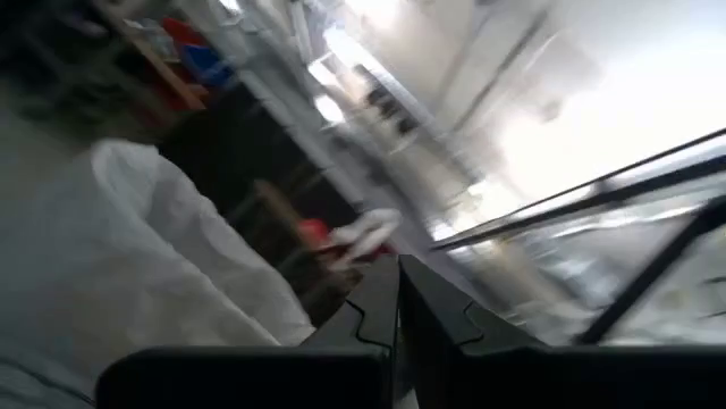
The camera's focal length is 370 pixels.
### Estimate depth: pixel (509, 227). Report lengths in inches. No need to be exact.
138 inches.

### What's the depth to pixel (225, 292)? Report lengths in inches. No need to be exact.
15 inches.

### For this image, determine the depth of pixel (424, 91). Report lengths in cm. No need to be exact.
376 centimeters.

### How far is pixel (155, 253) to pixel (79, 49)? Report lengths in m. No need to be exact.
3.76 meters.

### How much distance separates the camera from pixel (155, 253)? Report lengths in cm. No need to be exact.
20 centimeters.

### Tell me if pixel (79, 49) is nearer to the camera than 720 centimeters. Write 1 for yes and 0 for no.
1

